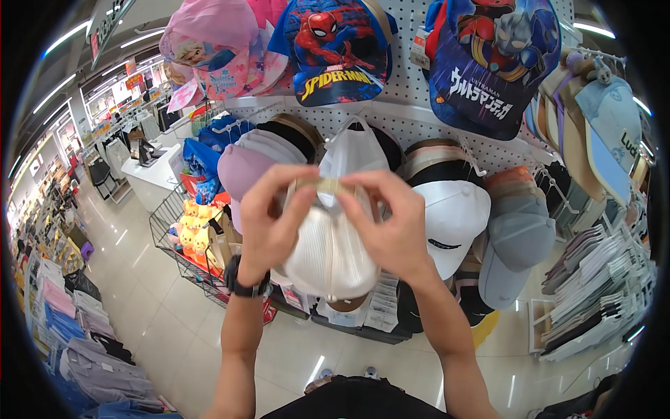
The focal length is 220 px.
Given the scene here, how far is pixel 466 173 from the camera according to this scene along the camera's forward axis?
0.974 feet

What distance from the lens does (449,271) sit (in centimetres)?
41.6

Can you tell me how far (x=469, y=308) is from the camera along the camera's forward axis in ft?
1.855

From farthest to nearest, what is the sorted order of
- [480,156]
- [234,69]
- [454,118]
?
[480,156] → [234,69] → [454,118]

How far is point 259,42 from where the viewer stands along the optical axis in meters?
0.281

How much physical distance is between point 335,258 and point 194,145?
1.779 ft

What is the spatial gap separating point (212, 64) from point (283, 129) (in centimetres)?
28.2

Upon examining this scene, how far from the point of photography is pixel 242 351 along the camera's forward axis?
11.43 inches

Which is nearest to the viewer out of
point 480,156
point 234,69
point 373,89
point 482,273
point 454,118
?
point 454,118

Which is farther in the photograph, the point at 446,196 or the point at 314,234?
the point at 446,196

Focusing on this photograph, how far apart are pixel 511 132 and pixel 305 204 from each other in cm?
28.5

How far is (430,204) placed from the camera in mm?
335

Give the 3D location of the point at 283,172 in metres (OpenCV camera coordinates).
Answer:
(-0.054, -0.041, 0.215)

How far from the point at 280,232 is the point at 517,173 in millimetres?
555

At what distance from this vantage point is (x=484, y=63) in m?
0.149

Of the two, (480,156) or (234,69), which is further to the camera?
(480,156)

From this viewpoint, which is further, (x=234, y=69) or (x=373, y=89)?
(x=234, y=69)

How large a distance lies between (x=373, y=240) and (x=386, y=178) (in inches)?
2.66

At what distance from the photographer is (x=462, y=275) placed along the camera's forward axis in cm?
63.0

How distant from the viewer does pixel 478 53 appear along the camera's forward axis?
144 mm

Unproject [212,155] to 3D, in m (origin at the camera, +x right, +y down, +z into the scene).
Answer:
(-0.359, -0.165, 0.531)

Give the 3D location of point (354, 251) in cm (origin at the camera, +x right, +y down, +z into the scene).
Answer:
(2.1, 4.7, 25.2)

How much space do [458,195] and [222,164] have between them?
1.509ft
